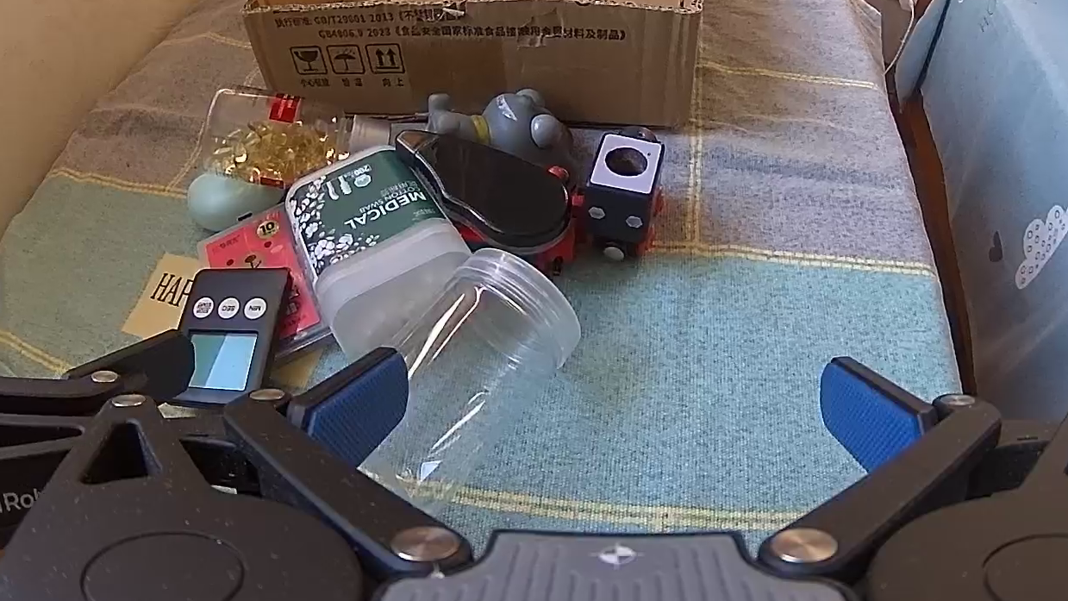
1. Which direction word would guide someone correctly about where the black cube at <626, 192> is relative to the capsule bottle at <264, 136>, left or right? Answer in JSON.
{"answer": "right"}
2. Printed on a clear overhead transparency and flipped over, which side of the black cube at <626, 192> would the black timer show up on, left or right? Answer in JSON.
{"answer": "right"}
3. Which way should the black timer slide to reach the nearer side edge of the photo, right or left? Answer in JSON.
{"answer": "left"}
